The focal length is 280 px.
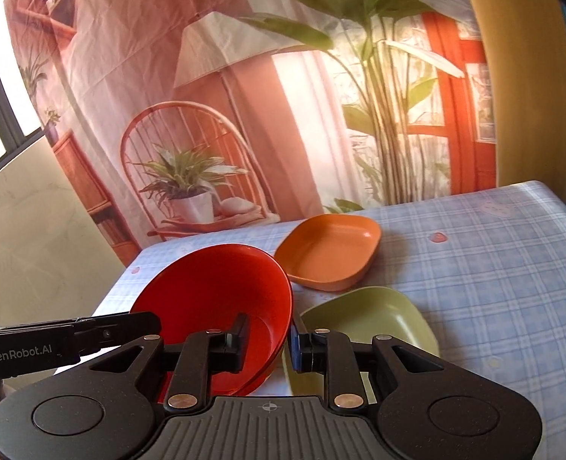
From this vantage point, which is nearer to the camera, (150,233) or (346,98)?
(346,98)

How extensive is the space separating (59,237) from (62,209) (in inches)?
4.55

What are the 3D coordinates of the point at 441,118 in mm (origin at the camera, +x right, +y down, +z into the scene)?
(285, -204, 423)

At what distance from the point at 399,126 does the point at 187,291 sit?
46.0cm

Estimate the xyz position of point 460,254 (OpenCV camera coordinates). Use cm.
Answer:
(24.2, 2.8, 33.0)

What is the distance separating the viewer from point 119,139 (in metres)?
0.64

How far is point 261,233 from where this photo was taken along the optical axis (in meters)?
0.55

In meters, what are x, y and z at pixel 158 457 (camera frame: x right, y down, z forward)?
(-0.021, 0.039, 0.034)

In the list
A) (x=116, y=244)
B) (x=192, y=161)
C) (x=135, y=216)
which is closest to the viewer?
(x=192, y=161)

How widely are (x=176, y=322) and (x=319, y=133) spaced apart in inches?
17.87

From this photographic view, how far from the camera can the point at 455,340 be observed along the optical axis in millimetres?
239

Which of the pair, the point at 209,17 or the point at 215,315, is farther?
the point at 209,17

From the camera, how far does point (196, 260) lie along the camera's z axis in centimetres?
17.8

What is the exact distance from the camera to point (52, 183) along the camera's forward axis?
2.791 ft

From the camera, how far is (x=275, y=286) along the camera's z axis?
0.505 ft

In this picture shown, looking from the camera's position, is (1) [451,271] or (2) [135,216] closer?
(1) [451,271]

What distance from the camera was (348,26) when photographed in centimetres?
38.0

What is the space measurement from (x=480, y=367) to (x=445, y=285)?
4.64 inches

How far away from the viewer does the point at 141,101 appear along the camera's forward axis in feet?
1.83

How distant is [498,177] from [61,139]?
118.7 cm

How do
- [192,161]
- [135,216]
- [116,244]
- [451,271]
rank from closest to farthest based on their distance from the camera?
[451,271] → [192,161] → [135,216] → [116,244]

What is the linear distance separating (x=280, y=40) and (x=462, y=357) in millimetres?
537

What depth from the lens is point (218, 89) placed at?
20.03 inches
